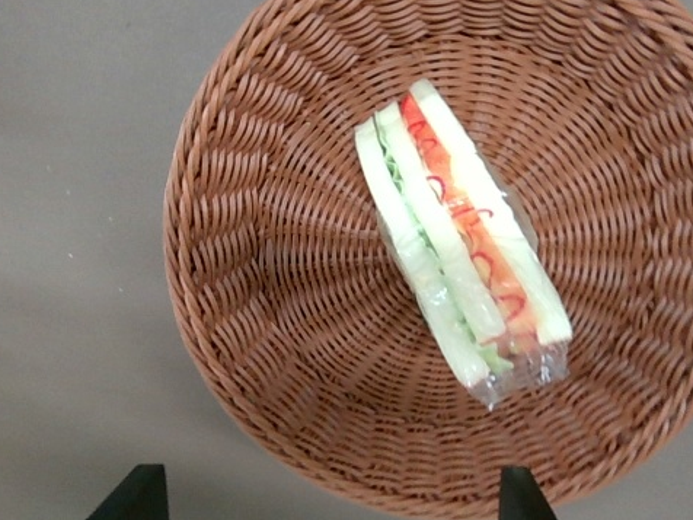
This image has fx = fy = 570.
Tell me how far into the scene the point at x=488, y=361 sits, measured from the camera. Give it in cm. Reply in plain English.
20.2 cm, roughly.

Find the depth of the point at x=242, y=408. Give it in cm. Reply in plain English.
Depth: 30.2 cm.

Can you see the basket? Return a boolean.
True

